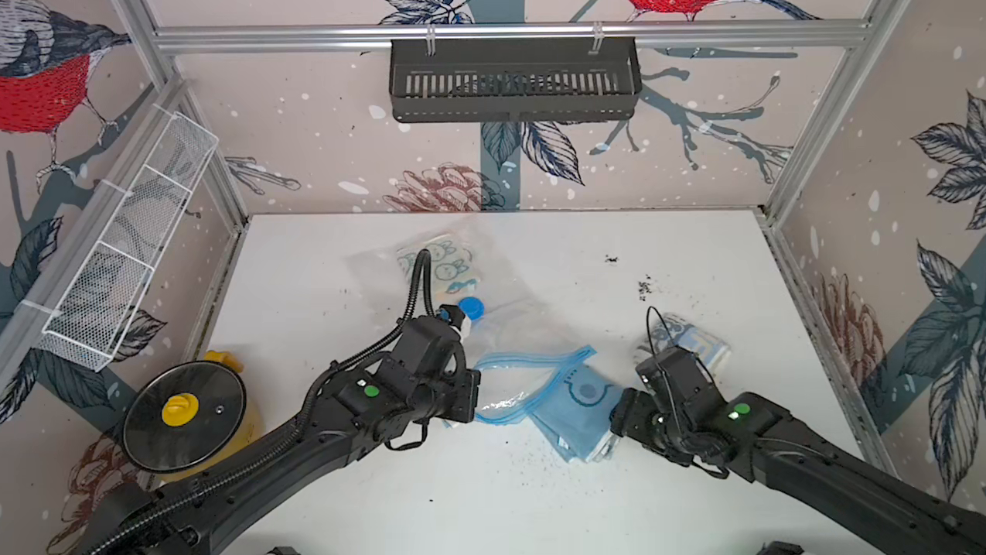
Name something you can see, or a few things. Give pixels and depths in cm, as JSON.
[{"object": "black hanging wire basket", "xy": [431, 80], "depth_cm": 95.4}, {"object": "yellow pot black lid", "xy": [184, 412], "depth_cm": 79.1}]
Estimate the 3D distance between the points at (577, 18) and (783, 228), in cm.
69.0
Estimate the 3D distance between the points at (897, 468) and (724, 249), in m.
0.476
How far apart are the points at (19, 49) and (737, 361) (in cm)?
115.4
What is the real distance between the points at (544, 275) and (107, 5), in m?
0.858
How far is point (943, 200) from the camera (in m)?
0.778
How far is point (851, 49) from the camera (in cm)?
96.0
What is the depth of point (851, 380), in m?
1.024
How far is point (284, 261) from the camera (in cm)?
117.8
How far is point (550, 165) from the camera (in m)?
1.203
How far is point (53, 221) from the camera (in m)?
0.762
